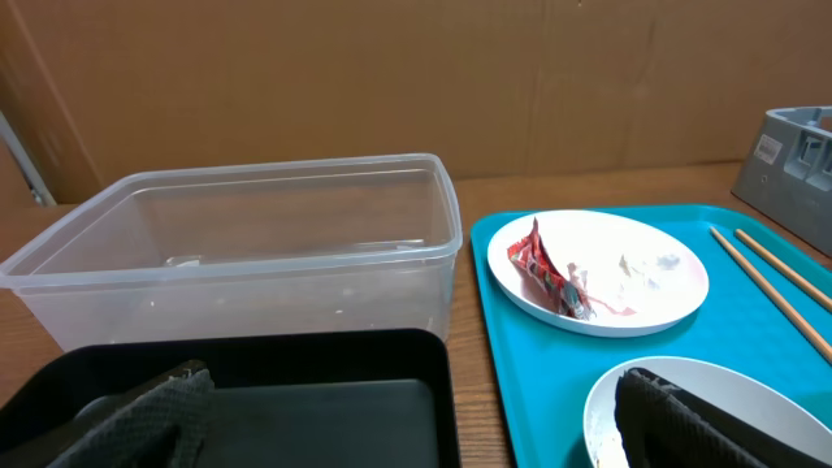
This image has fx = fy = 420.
tool-frame up/down offset to the black tray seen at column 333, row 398 (meters) ... 0.153 down
left or right from the jaws to the black tray ... left
end effector to the black tray axial (meters) ... 0.138
